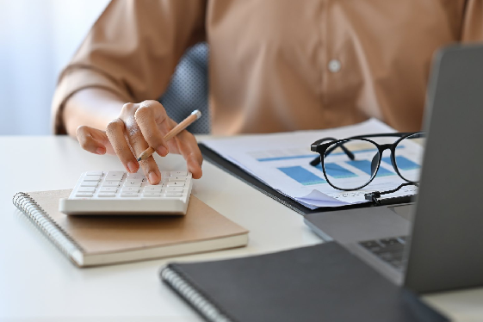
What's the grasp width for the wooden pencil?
Edge to edge, the wooden pencil spans 0.007 m.
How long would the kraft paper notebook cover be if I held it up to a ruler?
At full length, the kraft paper notebook cover measures close to 0.185 m.
